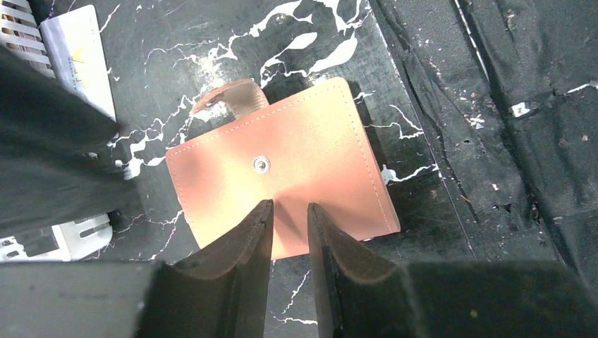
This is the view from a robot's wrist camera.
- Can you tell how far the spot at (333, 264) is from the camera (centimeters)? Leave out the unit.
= 7.5
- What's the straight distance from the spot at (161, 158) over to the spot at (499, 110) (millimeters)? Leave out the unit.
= 188
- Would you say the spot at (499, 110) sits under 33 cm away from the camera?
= yes
